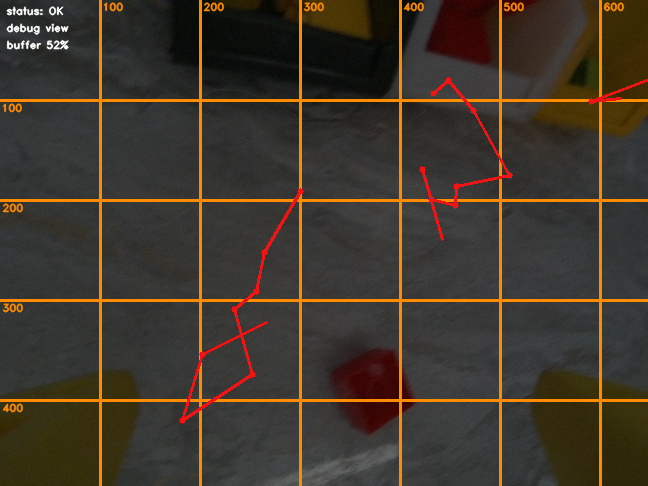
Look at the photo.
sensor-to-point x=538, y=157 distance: 32.6 cm
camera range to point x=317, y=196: 23.5 cm
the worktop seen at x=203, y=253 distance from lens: 20.2 cm
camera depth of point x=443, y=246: 26.7 cm
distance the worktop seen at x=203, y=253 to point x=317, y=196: 7.4 cm
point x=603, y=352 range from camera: 31.4 cm
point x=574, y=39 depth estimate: 25.2 cm
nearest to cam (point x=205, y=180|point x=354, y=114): point x=205, y=180
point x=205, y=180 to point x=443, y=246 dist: 15.8 cm
